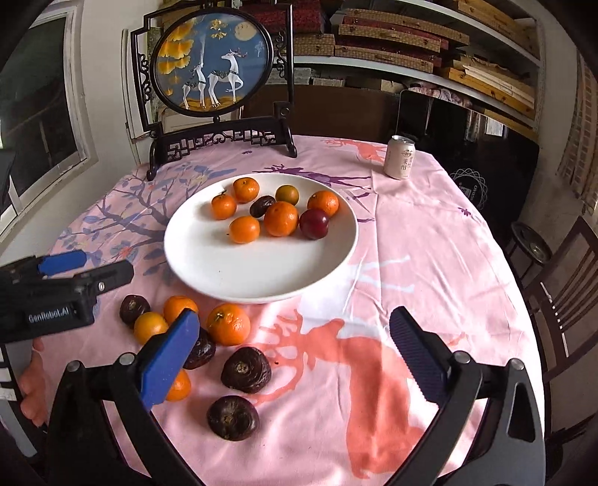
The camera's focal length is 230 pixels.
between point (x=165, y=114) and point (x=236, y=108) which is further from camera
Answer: It would be point (x=165, y=114).
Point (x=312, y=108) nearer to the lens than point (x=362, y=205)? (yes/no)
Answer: No.
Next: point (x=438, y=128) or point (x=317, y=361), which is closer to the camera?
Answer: It's point (x=317, y=361).
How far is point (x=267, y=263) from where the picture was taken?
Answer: Around 27.3 cm.
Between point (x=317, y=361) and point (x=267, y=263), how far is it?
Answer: Somewhere around 13.0 cm.
